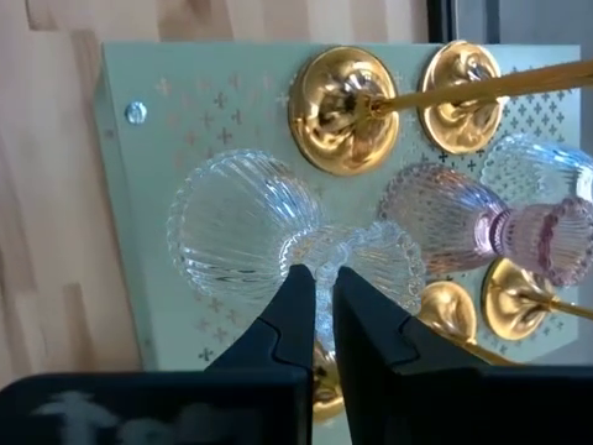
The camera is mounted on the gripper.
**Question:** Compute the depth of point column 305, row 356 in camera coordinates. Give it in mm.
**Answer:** Approximately 62 millimeters

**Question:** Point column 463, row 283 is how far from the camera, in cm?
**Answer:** Approximately 27.3 centimeters

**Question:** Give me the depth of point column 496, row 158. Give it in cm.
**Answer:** Approximately 27.0 centimeters

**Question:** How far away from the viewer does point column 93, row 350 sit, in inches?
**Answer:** Approximately 11.5 inches

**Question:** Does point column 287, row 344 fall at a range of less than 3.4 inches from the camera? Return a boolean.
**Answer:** True

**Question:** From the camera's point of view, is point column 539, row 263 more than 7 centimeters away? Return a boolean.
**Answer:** True

